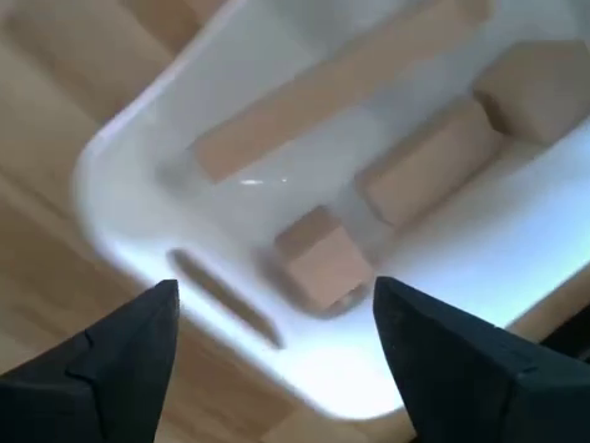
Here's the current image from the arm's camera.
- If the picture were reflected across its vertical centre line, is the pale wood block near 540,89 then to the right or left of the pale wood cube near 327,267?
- Left
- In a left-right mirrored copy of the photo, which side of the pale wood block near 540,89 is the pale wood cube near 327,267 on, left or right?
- Right
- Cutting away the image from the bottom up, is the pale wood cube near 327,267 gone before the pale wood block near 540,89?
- Yes
